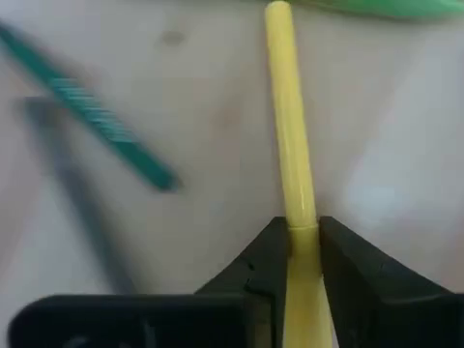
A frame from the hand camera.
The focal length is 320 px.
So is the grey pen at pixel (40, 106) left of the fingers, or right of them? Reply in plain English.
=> In the photo, the grey pen at pixel (40, 106) is found to the left of the gripper.
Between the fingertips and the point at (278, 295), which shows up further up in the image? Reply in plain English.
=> The fingertips are further up in the image.
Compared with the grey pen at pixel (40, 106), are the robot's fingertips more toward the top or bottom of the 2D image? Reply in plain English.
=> The robot's fingertips are nearer the bottom of the 2D image than the grey pen at pixel (40, 106).
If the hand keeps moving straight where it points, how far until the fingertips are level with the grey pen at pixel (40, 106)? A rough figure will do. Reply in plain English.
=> Along where the gripper points, the separation between its tips and the grey pen at pixel (40, 106) is 0.01 metres.
